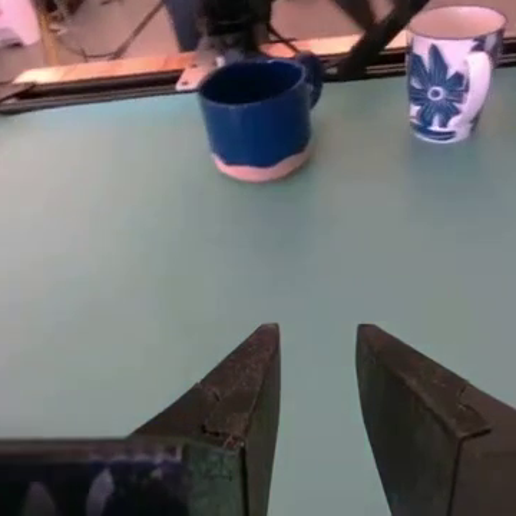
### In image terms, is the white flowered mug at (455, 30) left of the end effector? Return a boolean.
false

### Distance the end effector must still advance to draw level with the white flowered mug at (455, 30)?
36.6 cm

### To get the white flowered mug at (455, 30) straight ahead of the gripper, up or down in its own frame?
up

